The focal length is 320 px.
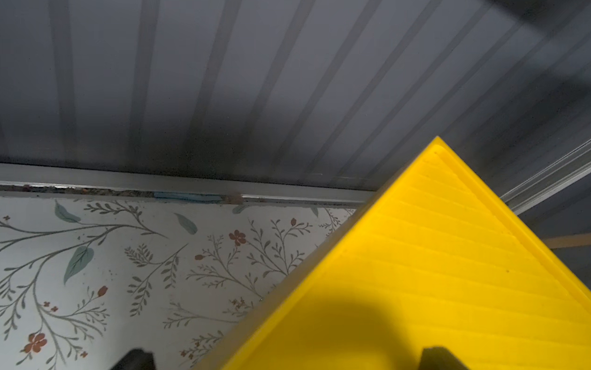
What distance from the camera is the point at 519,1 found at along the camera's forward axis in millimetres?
311

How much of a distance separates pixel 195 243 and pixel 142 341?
9.5 cm

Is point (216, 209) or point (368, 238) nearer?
point (368, 238)

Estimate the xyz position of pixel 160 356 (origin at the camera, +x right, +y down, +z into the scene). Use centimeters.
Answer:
(-11.2, 13.2, 25.7)

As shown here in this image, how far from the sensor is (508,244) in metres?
0.165

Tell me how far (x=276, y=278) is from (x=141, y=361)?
264mm

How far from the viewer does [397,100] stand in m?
0.379

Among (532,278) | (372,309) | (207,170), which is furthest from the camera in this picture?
(207,170)

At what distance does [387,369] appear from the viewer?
9.1cm

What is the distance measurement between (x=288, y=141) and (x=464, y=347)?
0.994ft

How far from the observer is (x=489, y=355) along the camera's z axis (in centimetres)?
11.4

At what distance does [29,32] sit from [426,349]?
0.299 metres

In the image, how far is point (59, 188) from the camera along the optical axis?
30.4 centimetres

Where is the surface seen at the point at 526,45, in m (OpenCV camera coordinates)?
(0.255, -0.145, 0.362)

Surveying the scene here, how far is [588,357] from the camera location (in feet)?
0.475

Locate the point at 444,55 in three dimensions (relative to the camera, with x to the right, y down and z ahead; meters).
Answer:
(0.156, -0.128, 0.341)

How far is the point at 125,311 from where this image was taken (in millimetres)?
262

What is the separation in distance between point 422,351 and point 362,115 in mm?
317

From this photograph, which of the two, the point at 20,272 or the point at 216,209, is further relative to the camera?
the point at 216,209

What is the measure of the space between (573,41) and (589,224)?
418 mm

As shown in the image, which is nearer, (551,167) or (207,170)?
(207,170)

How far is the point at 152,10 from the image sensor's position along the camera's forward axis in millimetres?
229

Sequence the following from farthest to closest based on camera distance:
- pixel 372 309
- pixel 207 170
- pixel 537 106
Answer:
pixel 537 106 > pixel 207 170 > pixel 372 309
